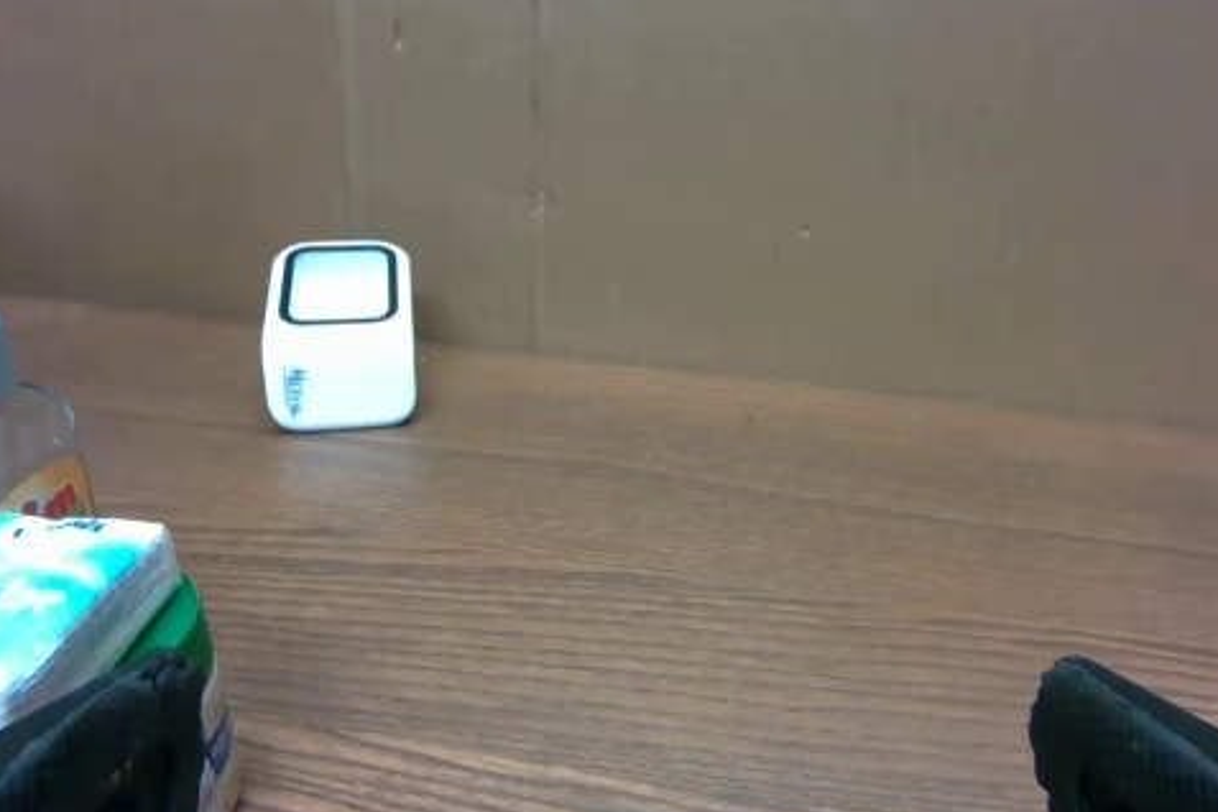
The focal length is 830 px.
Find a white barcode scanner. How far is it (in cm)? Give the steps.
Pixel: (335, 335)
Edges: (264, 338), (412, 331)
Span in the image = sqrt((412 - 264)^2 + (338 - 331)^2) = 148 px
True span ≈ 8.7 cm
Depth = focal length * true span / span in the image = 830 * 8.7 / 148 = 48.8 cm
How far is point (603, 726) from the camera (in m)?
0.323
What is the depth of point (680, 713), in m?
0.330
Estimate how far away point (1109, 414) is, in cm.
59.3
